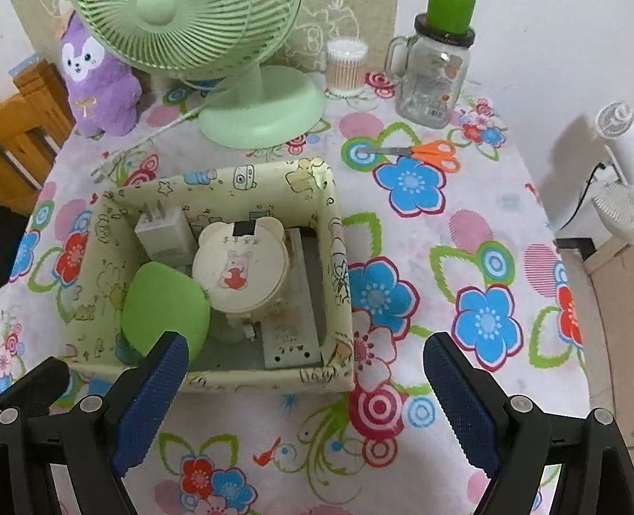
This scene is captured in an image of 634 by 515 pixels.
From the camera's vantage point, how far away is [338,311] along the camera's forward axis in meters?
0.186

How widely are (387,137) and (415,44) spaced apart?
12.4 centimetres

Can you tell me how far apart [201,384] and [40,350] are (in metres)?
0.271

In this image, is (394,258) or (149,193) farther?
(394,258)

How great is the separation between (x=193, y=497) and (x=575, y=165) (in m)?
0.994

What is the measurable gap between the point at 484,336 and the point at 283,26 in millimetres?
326

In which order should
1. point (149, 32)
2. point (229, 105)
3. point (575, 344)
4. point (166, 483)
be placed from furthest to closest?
1. point (229, 105)
2. point (575, 344)
3. point (166, 483)
4. point (149, 32)

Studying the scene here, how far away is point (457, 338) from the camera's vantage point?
27.0 centimetres

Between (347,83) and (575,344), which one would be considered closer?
(575,344)

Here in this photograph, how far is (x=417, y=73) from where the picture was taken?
32.6cm

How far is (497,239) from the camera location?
314 millimetres

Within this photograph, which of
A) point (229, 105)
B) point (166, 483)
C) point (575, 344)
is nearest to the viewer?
point (166, 483)

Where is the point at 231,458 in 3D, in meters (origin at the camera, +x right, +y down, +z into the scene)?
(-0.070, 0.169, 0.228)

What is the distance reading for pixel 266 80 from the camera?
0.399m

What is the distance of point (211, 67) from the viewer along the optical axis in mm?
252

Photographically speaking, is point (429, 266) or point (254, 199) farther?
point (429, 266)

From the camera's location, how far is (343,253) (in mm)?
200

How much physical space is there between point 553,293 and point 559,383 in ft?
0.318

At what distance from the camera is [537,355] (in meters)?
0.257

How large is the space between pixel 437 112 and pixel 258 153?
22.7 cm

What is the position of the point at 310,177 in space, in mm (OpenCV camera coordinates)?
(-4, -60, 240)

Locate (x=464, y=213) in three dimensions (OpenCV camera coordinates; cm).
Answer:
(16.1, -4.7, 32.9)

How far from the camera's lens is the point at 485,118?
1.320 feet
